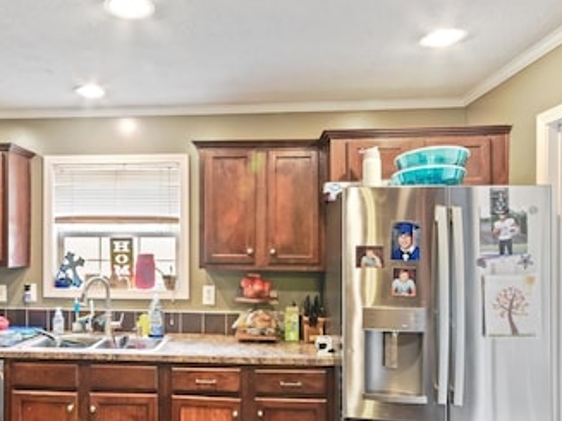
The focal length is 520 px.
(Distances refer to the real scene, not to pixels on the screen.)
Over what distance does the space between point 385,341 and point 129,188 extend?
2.12 m

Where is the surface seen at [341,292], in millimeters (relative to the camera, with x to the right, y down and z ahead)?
(286, 417, 2617)

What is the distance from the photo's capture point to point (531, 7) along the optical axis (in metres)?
2.47

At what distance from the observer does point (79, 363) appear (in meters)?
2.82

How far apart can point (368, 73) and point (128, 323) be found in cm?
225

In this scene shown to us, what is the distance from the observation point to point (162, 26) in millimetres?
2409

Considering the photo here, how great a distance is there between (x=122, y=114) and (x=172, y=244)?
996 millimetres

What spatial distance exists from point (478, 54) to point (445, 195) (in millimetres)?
877

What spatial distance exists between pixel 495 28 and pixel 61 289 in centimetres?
305

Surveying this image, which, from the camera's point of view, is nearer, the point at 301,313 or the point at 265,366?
the point at 265,366

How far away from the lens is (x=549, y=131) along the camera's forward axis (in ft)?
9.36

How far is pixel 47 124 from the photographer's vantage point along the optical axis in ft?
12.0

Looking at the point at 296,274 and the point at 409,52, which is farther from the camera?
the point at 296,274

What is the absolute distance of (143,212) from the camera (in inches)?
144

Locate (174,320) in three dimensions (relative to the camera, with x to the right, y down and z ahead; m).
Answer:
(-0.76, 0.78, 3.55)

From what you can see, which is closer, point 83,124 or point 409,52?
point 409,52

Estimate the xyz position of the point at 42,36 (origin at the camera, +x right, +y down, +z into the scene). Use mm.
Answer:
(-1144, -823, 2439)

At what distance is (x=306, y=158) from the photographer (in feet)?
11.2

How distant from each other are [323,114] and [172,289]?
5.27 feet

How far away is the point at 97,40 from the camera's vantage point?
2.51 meters

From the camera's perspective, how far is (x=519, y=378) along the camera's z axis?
8.18 ft
